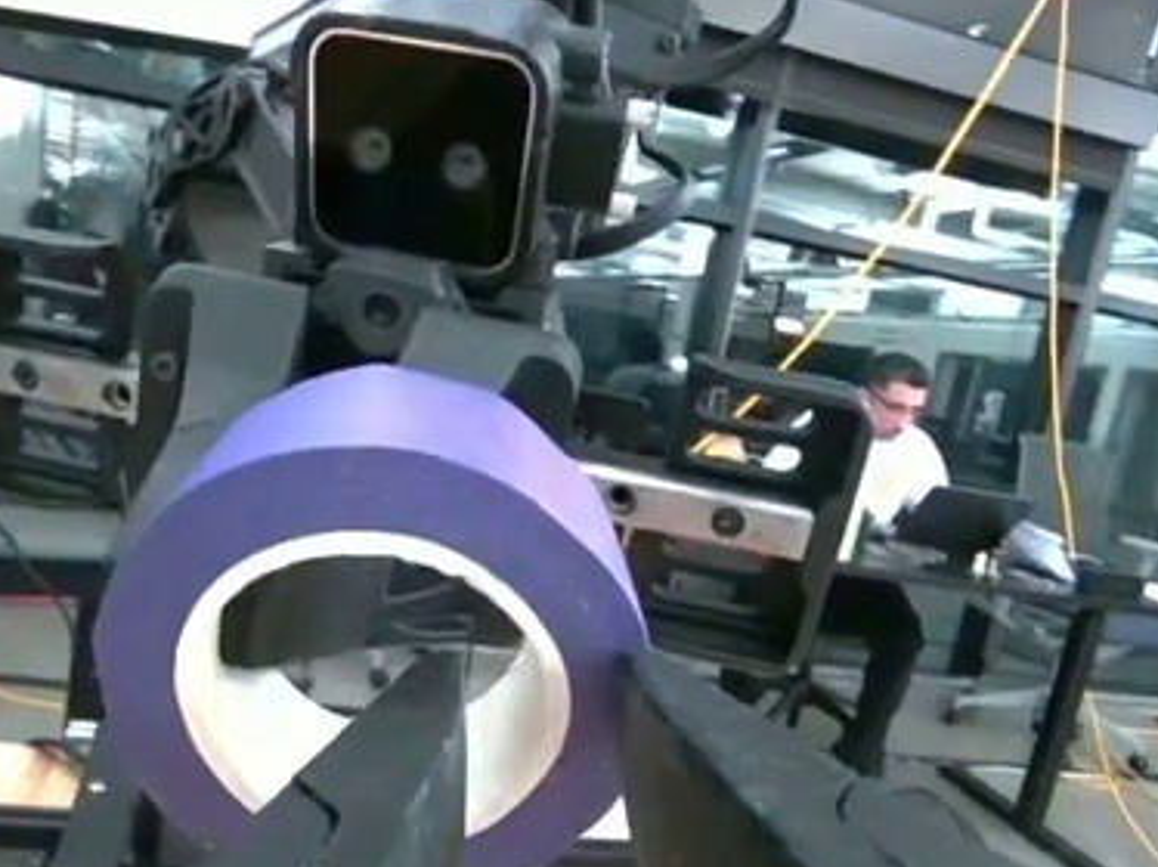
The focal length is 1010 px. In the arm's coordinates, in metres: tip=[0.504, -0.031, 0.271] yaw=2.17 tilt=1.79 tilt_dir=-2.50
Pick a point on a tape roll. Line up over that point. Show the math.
Tape roll: pixel (388, 466)
Spot straight below the gripper: (554, 689)
Error right in the image ~ -0.020 m
Error up in the image ~ -0.010 m (as if seen from straight overhead; perspective puts the point's pixel above the landing spot)
Image right, in the arm's axes = (cos(yaw), sin(yaw)) = (cos(2.17), sin(2.17)) = (-0.564, 0.826)
Image up, in the arm's axes = (-sin(yaw), cos(yaw)) = (-0.826, -0.564)
Move = error right * image right + error up * image up = -0.020 * (-0.564, 0.826) + (-0.010) * (-0.826, -0.564) = (0.020, -0.011) m
New position = tip + move = (0.504, -0.031) + (0.020, -0.011) = (0.524, -0.042) m
Length of the move = sqrt(0.020**2 + (-0.011)**2) = 0.023 m
Lined up already (within 0.02 m)? 0.023 >= 0.02, so no
